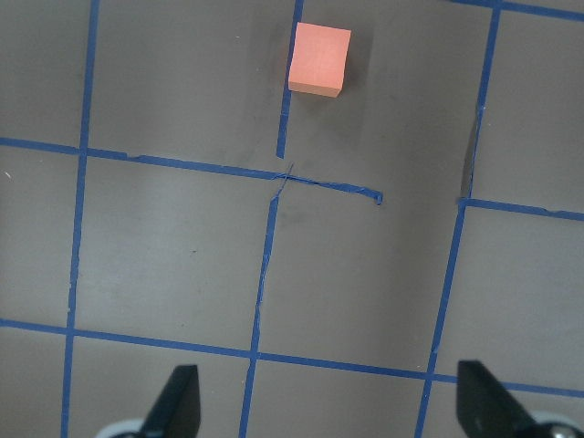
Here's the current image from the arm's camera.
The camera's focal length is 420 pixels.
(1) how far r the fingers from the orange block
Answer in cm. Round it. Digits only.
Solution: 37
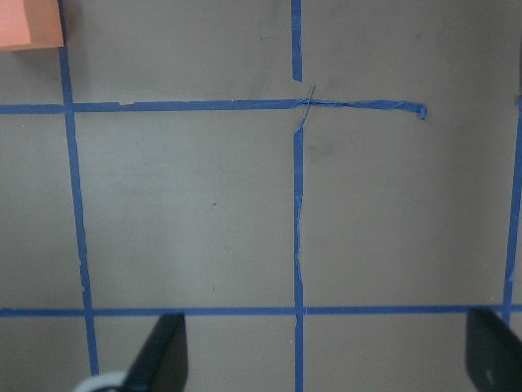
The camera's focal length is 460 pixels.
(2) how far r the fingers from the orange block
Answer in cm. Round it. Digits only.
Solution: 42
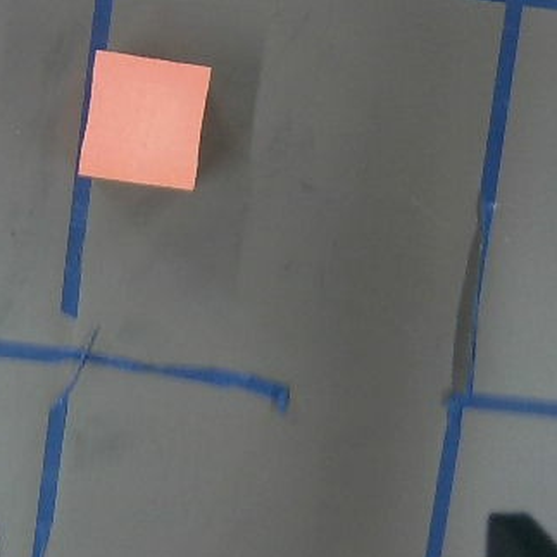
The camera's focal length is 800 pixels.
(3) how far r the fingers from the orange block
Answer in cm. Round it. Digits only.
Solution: 27
